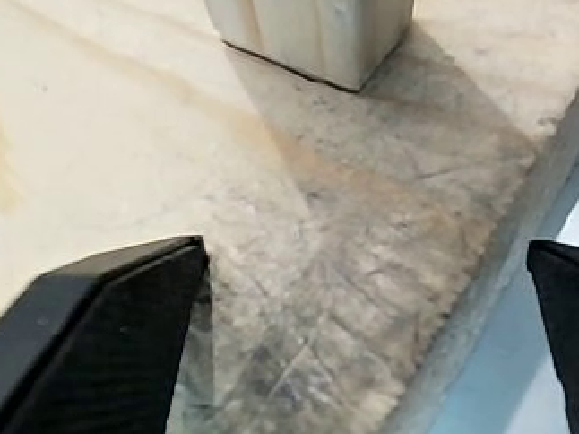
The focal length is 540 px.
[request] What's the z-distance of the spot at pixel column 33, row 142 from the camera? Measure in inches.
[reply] about 5.2 inches
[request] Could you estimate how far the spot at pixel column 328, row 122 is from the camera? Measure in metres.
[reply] about 0.105 metres
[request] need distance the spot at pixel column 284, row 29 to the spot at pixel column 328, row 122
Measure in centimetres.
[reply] about 2.0 centimetres
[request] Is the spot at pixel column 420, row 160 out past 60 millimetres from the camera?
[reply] yes
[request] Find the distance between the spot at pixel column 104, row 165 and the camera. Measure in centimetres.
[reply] about 12.1 centimetres
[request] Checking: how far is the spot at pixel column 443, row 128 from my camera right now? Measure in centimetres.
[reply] about 9.7 centimetres
